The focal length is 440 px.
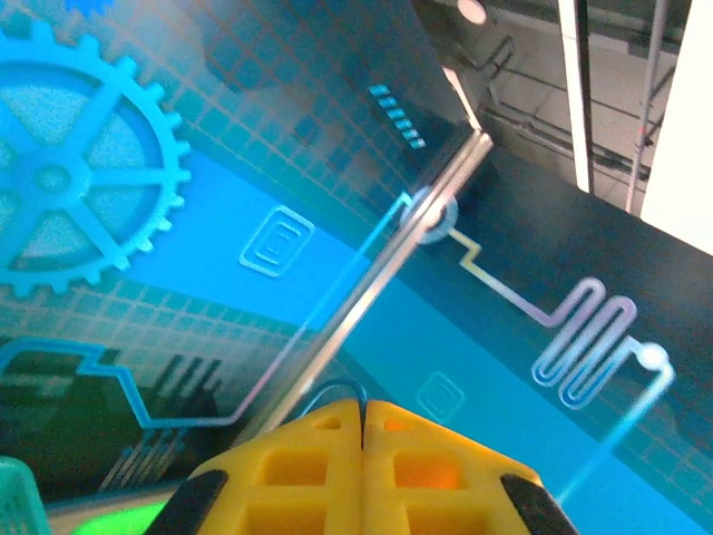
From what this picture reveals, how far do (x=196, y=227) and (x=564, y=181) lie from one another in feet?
2.105

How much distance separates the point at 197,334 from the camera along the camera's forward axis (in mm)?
700

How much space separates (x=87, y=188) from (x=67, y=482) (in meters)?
0.514

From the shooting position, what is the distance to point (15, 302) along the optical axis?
480mm

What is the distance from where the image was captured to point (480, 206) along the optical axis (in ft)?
2.815

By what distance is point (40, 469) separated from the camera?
63.7cm

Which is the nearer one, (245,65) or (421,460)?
(421,460)

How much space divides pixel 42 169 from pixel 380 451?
493 millimetres

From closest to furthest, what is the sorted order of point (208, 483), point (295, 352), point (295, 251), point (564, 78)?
point (208, 483)
point (295, 251)
point (295, 352)
point (564, 78)

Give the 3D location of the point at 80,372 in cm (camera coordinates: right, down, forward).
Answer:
(-37.9, 14.6, 59.0)

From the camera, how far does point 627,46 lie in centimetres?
233.6

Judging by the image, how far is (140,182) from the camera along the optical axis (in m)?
0.499

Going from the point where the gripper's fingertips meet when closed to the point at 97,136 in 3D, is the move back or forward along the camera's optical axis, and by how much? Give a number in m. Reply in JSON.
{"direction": "forward", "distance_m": 0.349}

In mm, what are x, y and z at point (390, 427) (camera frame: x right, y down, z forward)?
(6, 29, 79)

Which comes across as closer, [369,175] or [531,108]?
[369,175]

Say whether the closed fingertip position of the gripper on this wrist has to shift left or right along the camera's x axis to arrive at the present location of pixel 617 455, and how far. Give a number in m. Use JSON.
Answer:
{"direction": "right", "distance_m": 0.397}

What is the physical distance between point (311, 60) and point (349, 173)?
0.203 metres

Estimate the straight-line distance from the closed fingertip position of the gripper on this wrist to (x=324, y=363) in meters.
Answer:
0.867

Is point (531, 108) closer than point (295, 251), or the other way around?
point (295, 251)

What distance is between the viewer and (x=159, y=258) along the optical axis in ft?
1.881

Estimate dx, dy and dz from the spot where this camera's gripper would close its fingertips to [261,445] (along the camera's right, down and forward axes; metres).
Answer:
(-0.017, -0.005, -0.022)

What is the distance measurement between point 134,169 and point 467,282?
596 millimetres

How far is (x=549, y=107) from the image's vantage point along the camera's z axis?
353.0 cm

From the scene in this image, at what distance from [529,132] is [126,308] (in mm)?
3690

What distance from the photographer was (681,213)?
2.342 m

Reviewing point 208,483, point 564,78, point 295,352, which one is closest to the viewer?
point 208,483

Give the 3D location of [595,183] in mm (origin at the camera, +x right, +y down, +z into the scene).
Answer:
(2101, -734, 3783)
